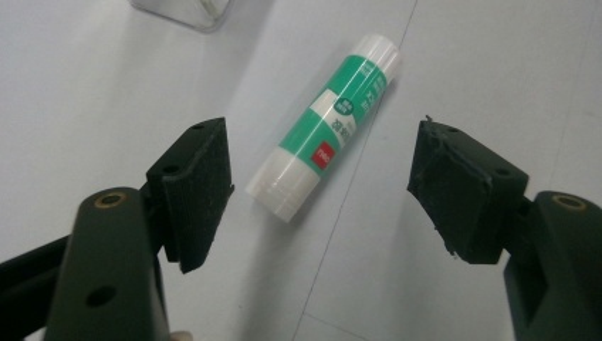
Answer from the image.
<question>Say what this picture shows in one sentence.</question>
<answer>A glue stick lies on a pale surface between the open jaws of a gripper.</answer>
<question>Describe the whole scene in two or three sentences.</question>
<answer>A glue stick with a green and white label and a small red logo lies on a pale surface marked with thin dark lines. Two black gripper jaws reach in from the left and right, open on either side of it. Part of a clear object shows at the top left edge.</answer>
<question>What's the real length of the stick seen at (327, 134), longest dimension? Roughly is fine.</question>
<answer>It measures roughly 0.10m.</answer>
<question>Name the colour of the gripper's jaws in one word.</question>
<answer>Black</answer>
